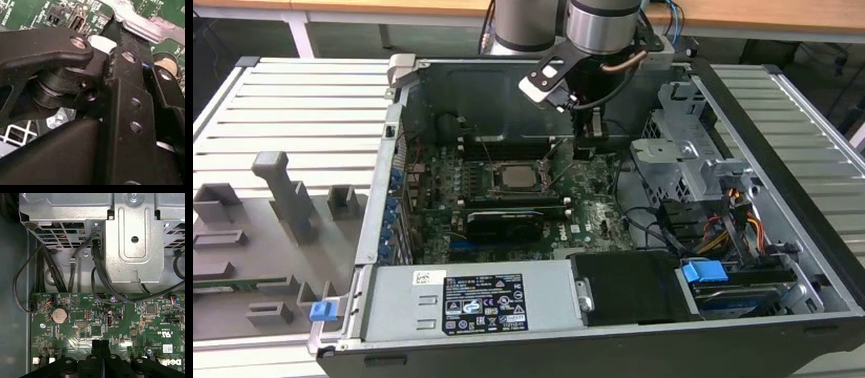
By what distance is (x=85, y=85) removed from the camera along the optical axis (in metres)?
0.117

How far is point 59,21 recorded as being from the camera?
201 millimetres

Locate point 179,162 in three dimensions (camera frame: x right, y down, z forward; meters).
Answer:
(0.023, 0.018, 0.091)

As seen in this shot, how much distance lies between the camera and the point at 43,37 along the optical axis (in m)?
0.108

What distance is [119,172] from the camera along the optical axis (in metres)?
0.068

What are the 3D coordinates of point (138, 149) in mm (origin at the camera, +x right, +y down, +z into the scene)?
(10, 13, 78)

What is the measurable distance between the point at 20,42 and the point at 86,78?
27mm

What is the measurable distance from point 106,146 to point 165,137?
0.108ft

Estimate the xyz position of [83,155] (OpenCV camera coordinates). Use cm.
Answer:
(-0.2, 1.4, 7.7)

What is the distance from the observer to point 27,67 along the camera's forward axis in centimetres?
9.6

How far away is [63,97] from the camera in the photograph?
11.4 centimetres

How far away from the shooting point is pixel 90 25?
0.665 feet

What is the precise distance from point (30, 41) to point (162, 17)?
11.8cm

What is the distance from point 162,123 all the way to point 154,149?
28 millimetres

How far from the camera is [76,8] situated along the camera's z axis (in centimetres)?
19.6

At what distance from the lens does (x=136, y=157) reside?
2.93 inches

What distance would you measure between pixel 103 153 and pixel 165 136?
0.112 feet

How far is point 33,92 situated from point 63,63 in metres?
0.014
